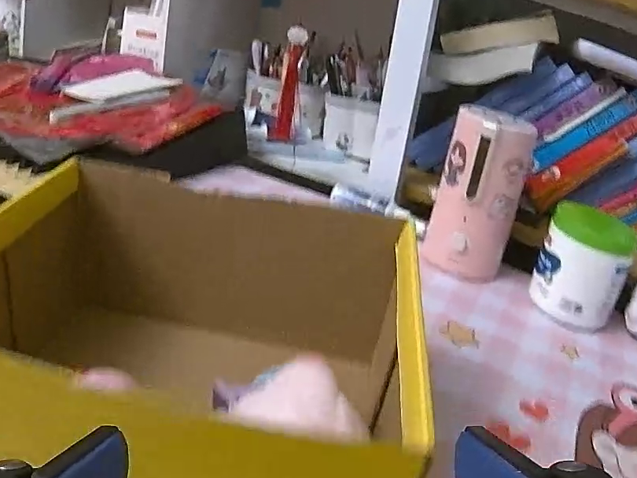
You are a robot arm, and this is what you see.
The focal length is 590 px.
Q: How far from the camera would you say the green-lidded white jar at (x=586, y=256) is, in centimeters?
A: 49.6 centimeters.
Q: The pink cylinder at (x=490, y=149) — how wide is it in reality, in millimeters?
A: 82 millimeters.
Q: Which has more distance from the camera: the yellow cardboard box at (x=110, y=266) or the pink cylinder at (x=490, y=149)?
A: The pink cylinder.
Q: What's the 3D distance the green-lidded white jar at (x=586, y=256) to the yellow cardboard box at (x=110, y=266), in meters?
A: 0.416 meters.
